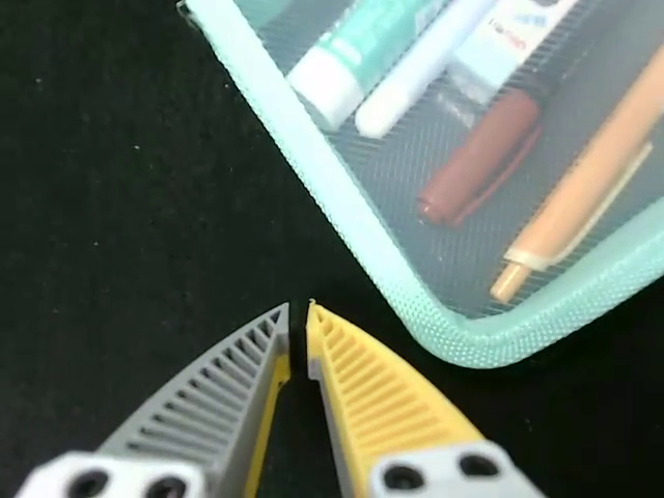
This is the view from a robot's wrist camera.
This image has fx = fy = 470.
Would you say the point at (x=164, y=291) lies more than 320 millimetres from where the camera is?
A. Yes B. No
B. No

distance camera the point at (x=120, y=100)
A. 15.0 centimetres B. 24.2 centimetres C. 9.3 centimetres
A. 15.0 centimetres

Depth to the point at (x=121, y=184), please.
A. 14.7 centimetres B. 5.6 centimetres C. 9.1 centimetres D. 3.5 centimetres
A. 14.7 centimetres

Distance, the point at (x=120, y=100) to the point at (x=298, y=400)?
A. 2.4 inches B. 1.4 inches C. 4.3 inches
C. 4.3 inches

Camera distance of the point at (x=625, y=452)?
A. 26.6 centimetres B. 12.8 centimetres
B. 12.8 centimetres

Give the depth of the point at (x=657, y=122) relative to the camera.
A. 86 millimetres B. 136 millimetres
B. 136 millimetres

